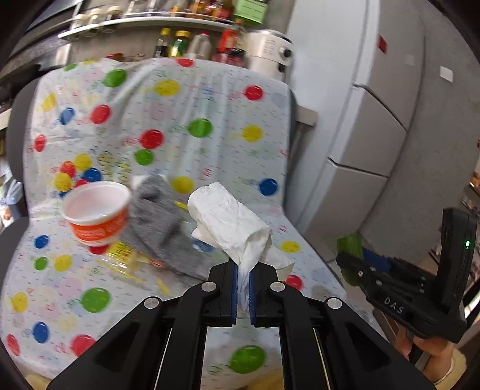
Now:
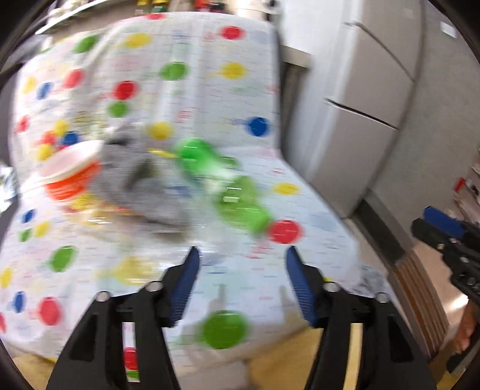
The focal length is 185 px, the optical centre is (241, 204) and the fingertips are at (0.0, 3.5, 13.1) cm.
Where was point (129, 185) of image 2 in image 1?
[164, 242]
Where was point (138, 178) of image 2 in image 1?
[171, 236]
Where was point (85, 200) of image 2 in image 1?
[118, 248]
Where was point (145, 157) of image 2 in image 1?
[177, 216]
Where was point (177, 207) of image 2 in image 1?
[204, 265]
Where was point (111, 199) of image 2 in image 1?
[146, 252]
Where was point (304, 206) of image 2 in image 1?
[304, 263]
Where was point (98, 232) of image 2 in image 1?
[132, 279]
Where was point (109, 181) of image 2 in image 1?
[145, 236]
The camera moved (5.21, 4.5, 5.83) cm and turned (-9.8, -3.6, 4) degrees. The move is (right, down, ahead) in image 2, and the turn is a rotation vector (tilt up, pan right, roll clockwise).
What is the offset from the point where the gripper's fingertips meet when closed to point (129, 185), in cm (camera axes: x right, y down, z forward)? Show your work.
Match in image 1: (164, 242)
Lens distortion: too large to triangulate
Estimated depth ~ 21.3 cm
Right of the camera ~ -14.9 cm
Down from the camera ~ -2.5 cm
Offset = (right, down, depth) - fingertips = (-14.9, -2.5, 21.3) - (0.0, 3.5, 13.1) = (-14.9, -6.0, 8.2) cm
Between the fingers? no
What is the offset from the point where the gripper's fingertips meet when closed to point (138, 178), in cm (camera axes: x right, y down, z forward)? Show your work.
Match in image 1: (171, 236)
Lens distortion: too large to triangulate
Estimated depth ~ 22.7 cm
Right of the camera ~ -14.4 cm
Down from the camera ~ -3.6 cm
Offset = (right, down, depth) - fingertips = (-14.4, -3.6, 22.7) - (0.0, 3.5, 13.1) = (-14.4, -7.1, 9.6) cm
Between the fingers? no
